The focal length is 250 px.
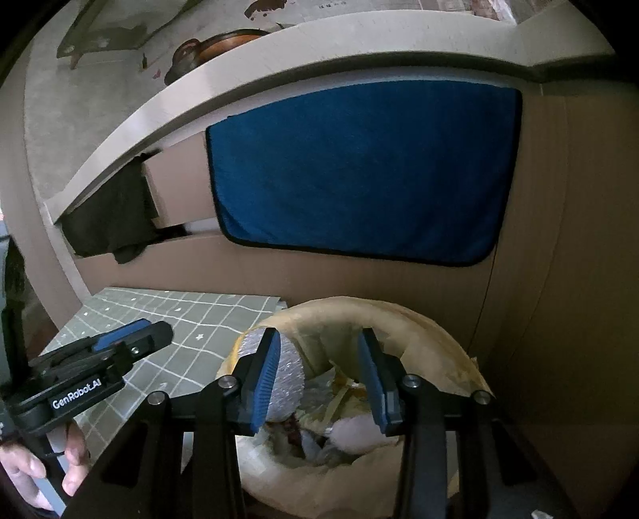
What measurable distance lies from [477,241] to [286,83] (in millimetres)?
290

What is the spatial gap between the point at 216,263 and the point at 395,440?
35.6cm

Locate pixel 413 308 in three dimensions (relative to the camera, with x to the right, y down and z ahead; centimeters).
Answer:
(13.5, 5.5, 32.9)

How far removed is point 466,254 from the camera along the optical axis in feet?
0.85

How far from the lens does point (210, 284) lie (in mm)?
415

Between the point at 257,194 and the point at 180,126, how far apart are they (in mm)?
178

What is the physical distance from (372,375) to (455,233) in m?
0.23

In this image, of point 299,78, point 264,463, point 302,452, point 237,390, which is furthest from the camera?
point 299,78

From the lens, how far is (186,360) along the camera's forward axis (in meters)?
0.28

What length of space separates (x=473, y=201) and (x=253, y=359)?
0.26 metres

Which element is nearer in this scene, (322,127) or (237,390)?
(237,390)

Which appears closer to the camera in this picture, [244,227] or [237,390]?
[237,390]

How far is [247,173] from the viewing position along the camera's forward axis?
0.905ft

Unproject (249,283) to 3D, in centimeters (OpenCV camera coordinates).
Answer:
(-11.0, 2.2, 38.5)

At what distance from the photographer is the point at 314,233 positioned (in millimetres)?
301

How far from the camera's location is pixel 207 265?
1.284ft

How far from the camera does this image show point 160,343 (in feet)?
0.49

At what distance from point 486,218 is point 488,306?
139 millimetres

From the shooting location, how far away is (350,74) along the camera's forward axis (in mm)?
202

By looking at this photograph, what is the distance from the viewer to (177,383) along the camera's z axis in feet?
0.82

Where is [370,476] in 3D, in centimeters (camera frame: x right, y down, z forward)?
(3.7, 14.6, 12.5)

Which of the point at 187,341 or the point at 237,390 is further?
the point at 187,341

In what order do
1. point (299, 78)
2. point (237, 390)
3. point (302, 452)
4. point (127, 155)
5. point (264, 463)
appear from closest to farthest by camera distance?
point (237, 390) → point (264, 463) → point (302, 452) → point (299, 78) → point (127, 155)
